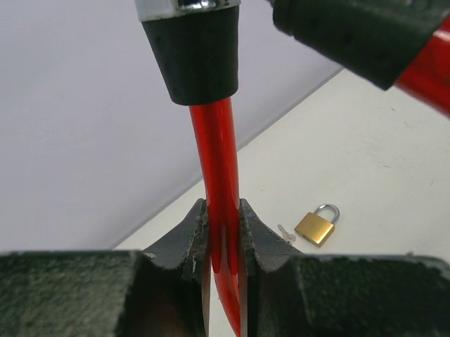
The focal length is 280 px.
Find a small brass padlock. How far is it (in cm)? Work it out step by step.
Position in the image: (314, 228)
Endpoints: (308, 213), (331, 232)
Size in pixels = √((331 − 308)² + (232 − 213)²) = 30 px
Real size ≈ 4.6 cm
Distance from the camera = focal length × real size / size in pixels = 280 × 4.6 / 30 = 42.9 cm
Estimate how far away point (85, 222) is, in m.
0.59
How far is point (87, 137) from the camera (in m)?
0.52
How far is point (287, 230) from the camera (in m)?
0.46
